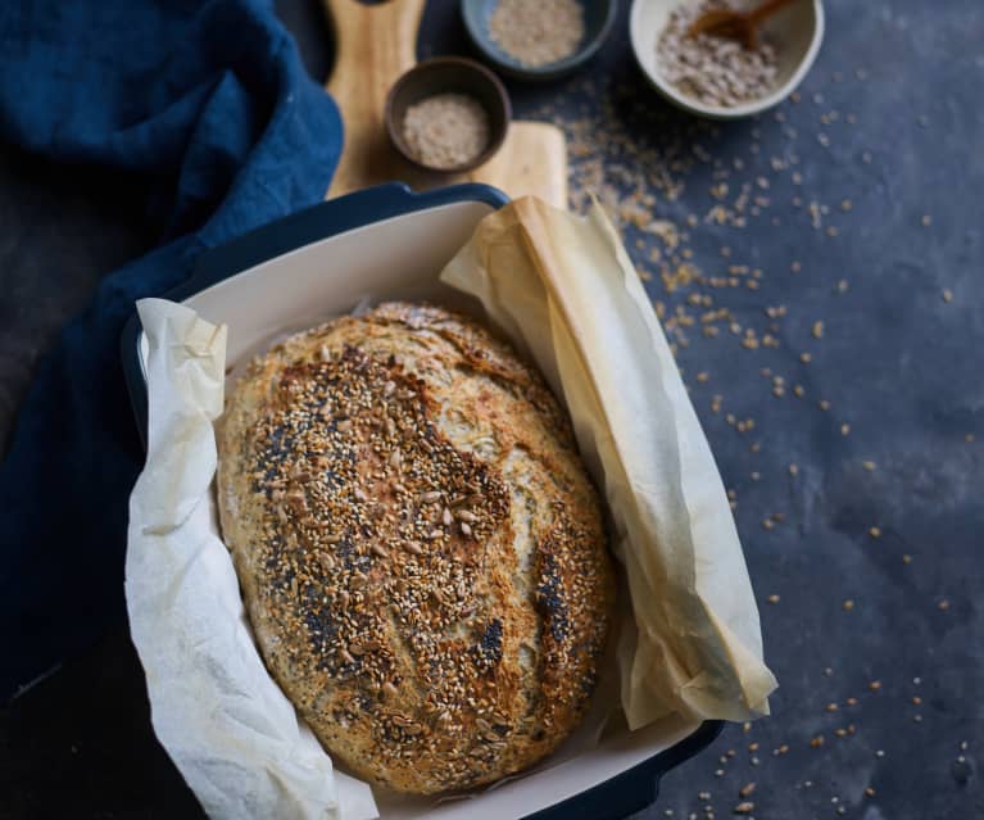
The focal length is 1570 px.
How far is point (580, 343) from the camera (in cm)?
79.9
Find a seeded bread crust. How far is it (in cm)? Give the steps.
Pixel: (415, 546)
Endpoints: (341, 318), (492, 780)
Apparent span = sqrt((492 - 341)^2 + (780 - 318)^2) = 486 px
Actual span ≈ 24.6 cm
Depth = focal length * actual span / apparent span = 1570 * 24.6 / 486 = 79.5 cm
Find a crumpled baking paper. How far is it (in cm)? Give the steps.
Pixel: (630, 456)
Endpoints: (530, 198), (734, 717)
Apparent span = sqrt((734 - 530)^2 + (717 - 198)^2) = 558 px
Actual span ≈ 28.4 cm
Depth = focal length * actual span / apparent span = 1570 * 28.4 / 558 = 79.9 cm
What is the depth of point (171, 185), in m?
0.944
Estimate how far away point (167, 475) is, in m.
0.773
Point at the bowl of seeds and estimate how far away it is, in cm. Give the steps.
Pixel: (448, 114)
Endpoints: (386, 119), (511, 109)
Apparent span = sqrt((511 - 386)^2 + (119 - 109)^2) = 125 px
Actual span ≈ 7.6 cm
Depth = focal length * actual span / apparent span = 1570 * 7.6 / 125 = 95.5 cm
